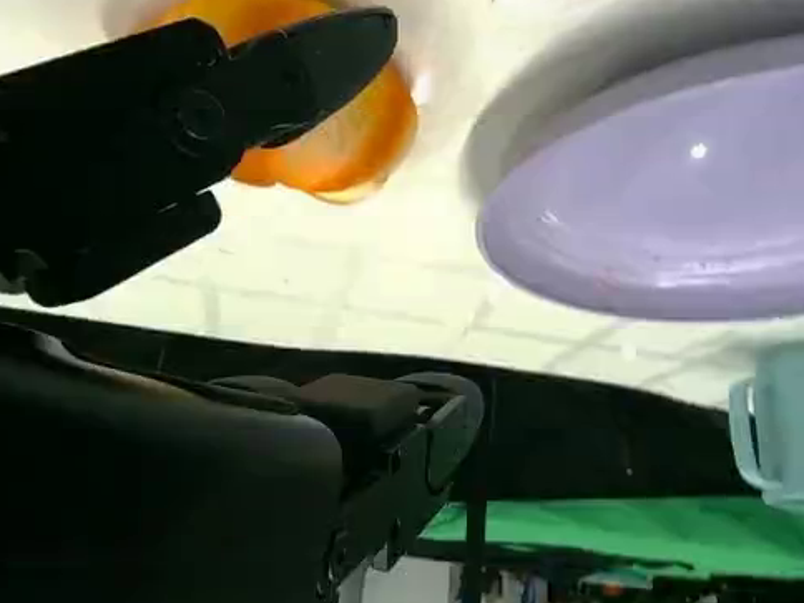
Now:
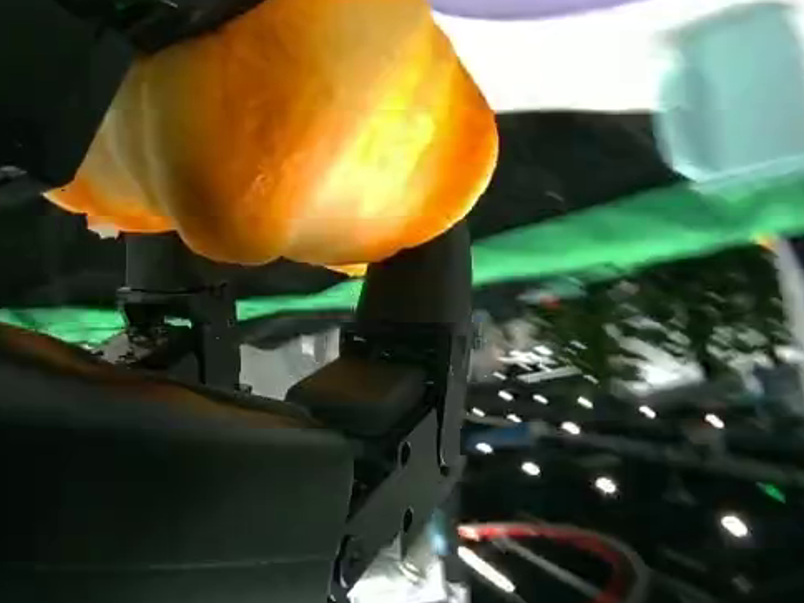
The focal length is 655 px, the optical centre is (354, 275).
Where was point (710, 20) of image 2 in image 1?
[790, 347]
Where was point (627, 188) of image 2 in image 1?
[711, 486]
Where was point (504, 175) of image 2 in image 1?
[584, 440]
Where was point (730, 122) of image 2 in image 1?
[803, 444]
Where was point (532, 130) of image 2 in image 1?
[619, 404]
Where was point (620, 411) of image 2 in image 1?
out of view
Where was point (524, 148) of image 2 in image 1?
[608, 419]
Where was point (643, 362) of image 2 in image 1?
out of view
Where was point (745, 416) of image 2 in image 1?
out of view
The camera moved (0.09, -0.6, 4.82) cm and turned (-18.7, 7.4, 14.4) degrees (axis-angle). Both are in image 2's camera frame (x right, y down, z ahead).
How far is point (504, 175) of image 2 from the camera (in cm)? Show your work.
Match in image 1: (584, 440)
Lens distortion: small
Without the rotation = (584, 440) rotated by (18.7, -7.4, -14.4) degrees = (496, 174)
Disparity in x = 496 - 504 = -8 px, too small to triangulate
Depth ≈ 90.4 cm
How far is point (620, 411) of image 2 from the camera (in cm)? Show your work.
Match in image 1: out of view, so can't triangulate
Depth ≈ 494.9 cm
